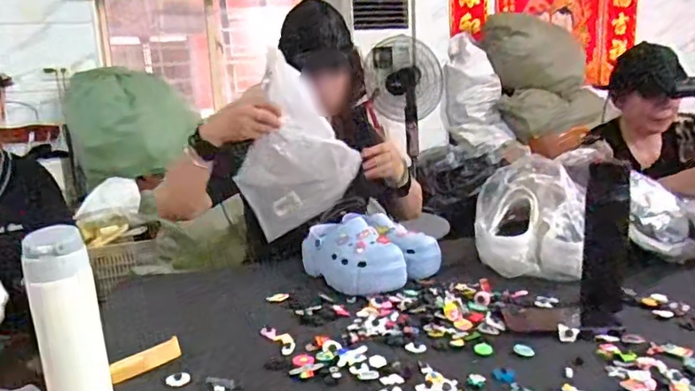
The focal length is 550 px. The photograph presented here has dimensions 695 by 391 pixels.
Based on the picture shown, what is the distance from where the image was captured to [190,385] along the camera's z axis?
679 millimetres

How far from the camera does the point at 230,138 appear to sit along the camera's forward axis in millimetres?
1020

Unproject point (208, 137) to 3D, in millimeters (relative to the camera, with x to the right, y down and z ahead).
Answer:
(-260, -108, 1017)

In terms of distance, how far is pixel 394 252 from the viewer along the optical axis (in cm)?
94.4

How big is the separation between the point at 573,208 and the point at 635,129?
2.044 feet

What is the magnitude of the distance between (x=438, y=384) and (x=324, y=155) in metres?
0.526

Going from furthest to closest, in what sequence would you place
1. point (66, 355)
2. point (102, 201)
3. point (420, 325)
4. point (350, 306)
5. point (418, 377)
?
point (102, 201), point (350, 306), point (420, 325), point (418, 377), point (66, 355)

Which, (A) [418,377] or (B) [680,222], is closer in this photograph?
(A) [418,377]

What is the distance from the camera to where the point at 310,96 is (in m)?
1.049

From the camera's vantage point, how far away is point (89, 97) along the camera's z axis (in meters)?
2.653

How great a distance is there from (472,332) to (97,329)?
496 millimetres

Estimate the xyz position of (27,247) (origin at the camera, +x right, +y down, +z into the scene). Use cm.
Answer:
(-32.2, 5.3, 54.2)

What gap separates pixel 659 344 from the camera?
0.740 meters

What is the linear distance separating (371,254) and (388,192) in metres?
0.377

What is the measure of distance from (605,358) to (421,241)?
0.381 meters

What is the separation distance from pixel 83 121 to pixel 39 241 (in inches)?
93.52

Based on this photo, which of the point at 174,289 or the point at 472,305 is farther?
the point at 174,289

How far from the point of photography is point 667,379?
0.659m

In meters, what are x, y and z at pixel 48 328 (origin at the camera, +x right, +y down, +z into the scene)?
(-0.309, 0.137, 0.554)

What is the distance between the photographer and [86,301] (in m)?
0.576

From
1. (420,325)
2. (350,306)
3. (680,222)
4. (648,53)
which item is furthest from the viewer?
(648,53)

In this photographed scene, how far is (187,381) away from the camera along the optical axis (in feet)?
2.268

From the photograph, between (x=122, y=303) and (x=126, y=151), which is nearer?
(x=122, y=303)
